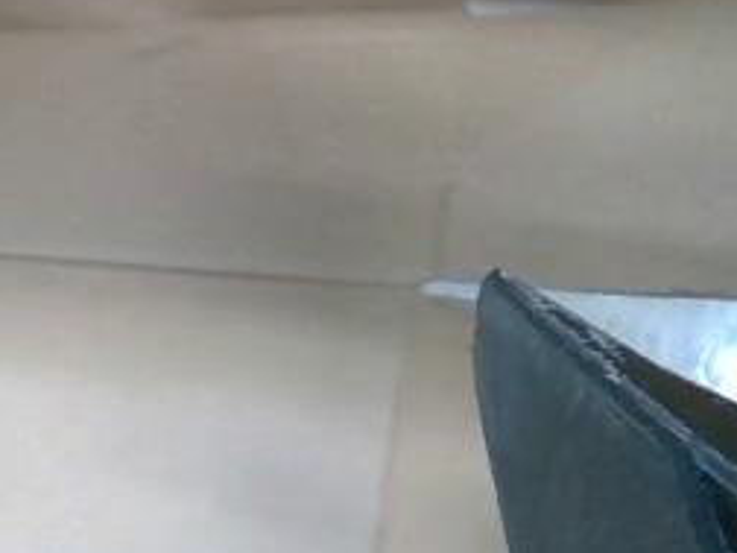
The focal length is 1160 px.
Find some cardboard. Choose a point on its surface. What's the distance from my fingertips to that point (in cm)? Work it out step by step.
Where the fingertips would meet: at (193, 303), depth ~ 14.9 cm
Cardboard: at (574, 147), depth ~ 21.9 cm
Ahead = object depth - fingertip depth = 21.9 - 14.9 = 7.0 cm
Right of the fingertips ~ 7.2 cm
Down from the fingertips ~ -2.1 cm
Straight-line distance = sqrt(ahead**2 + right**2 + down**2) = sqrt(7.0**2 + 7.2**2 + (-2.1)**2) = 10.3 cm
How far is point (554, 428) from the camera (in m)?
0.11
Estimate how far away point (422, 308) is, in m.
0.23
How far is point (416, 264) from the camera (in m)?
0.23
